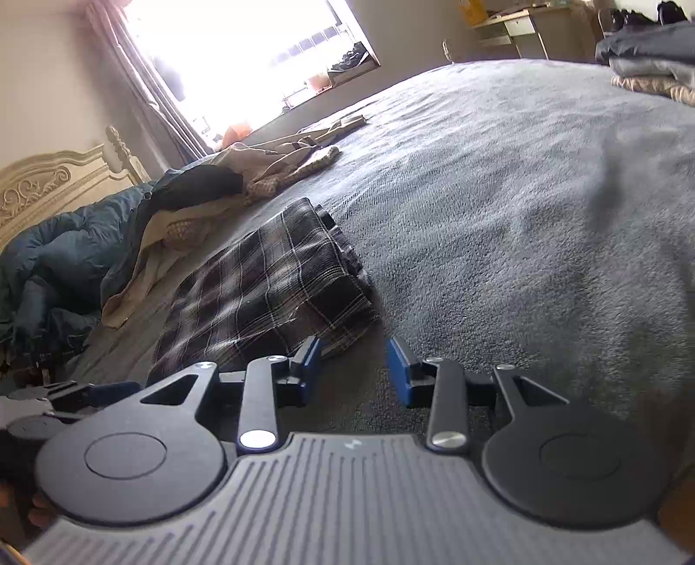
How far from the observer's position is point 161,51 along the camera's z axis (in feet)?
6.502

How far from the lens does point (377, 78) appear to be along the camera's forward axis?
78.52 inches

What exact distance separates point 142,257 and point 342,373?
0.666m

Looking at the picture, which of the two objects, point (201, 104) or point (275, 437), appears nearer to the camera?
point (275, 437)

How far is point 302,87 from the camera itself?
2.483m

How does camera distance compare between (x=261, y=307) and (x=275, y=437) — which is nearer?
(x=275, y=437)

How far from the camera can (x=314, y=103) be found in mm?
2135

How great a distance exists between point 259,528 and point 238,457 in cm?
1.8

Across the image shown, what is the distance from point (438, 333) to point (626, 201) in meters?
0.165

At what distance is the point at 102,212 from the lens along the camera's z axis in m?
1.010

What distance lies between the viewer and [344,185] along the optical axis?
1.538ft

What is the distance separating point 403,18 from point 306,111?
1.000 metres

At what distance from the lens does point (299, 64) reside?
236.5cm

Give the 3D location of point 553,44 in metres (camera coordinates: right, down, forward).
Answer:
(0.987, -1.141, 1.076)

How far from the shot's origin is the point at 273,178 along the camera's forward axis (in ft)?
2.181

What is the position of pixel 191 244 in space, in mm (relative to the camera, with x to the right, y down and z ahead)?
(-380, -73, 693)
